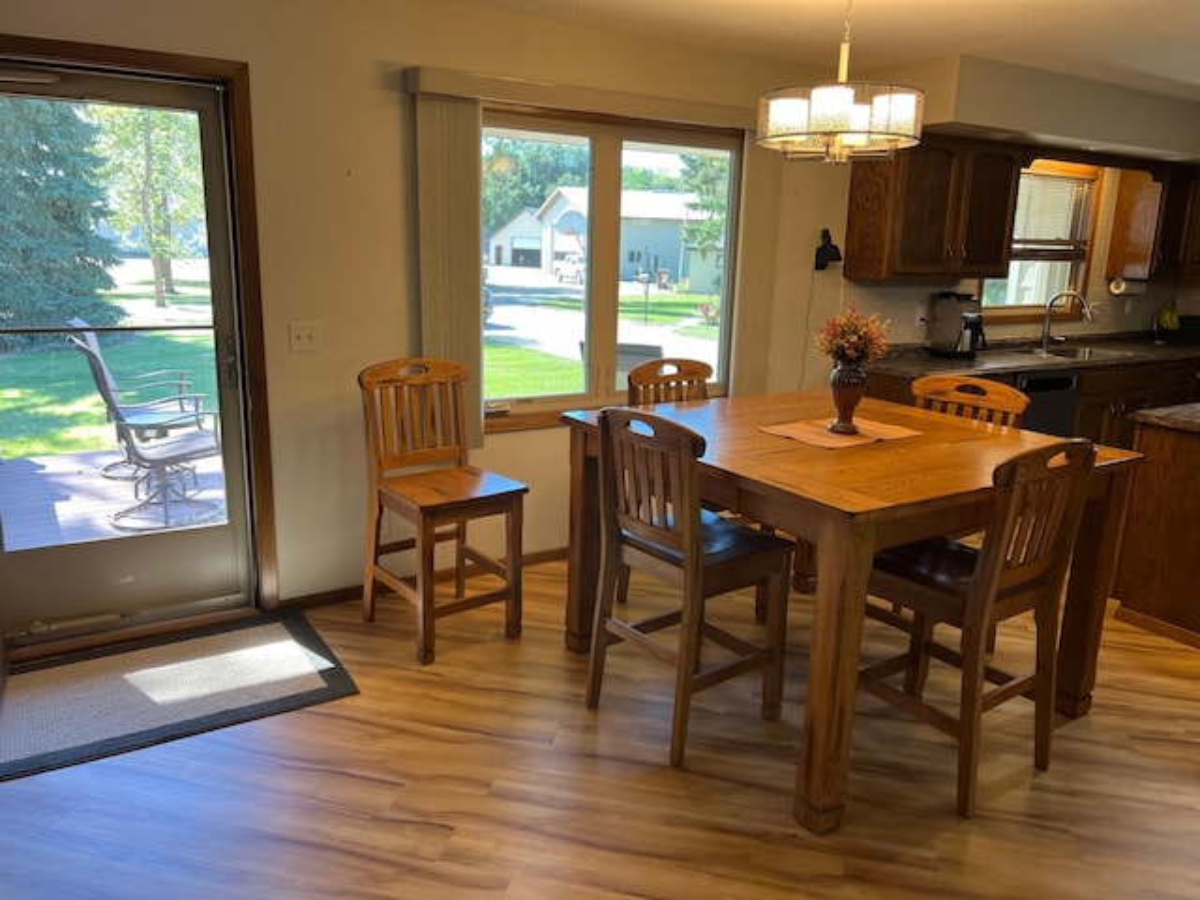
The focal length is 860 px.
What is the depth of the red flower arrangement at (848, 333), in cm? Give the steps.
Edges: (816, 336), (889, 336)
Physical size ≈ 23.1 cm
Apparent size = 889 - 816 = 73 px
Depth = focal length × physical size / apparent size = 860 × 23.1 / 73 = 272.1 cm
